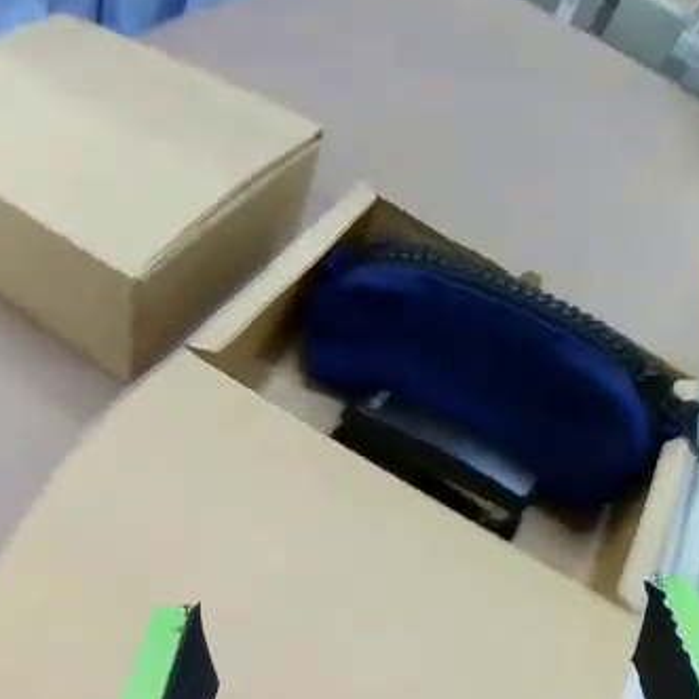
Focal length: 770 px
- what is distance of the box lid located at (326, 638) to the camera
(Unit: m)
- roughly 0.283 meters
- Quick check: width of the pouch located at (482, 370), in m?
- roughly 0.088 meters
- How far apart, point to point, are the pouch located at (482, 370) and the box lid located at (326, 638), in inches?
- roughly 7.1 inches
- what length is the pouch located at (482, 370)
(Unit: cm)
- roughly 21.3 centimeters
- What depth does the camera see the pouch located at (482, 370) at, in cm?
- roughly 40.5 centimeters
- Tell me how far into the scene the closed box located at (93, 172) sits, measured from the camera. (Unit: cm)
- roughly 38.8 centimeters
